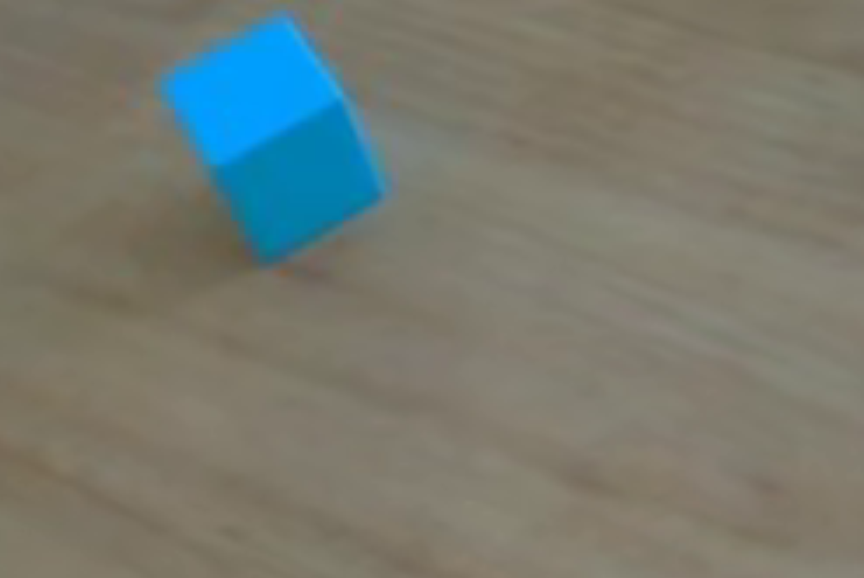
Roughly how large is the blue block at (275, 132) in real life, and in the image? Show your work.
Physical span: about 4.2 cm
Edges: (226, 44), (329, 228)
Span in the image = sqrt((329 - 226)^2 + (228 - 44)^2) = 211 px
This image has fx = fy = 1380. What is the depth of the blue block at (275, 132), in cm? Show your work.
Depth = focal length * physical span / span in the image = 1380 * 4.2 / 211 = 27.5 cm
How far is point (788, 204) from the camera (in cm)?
27.3
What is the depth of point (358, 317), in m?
0.277
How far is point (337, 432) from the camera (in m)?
0.264
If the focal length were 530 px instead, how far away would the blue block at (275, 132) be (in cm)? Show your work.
Depth = focal length * physical span / span in the image = 530 * 4.2 / 211 = 10.5 cm
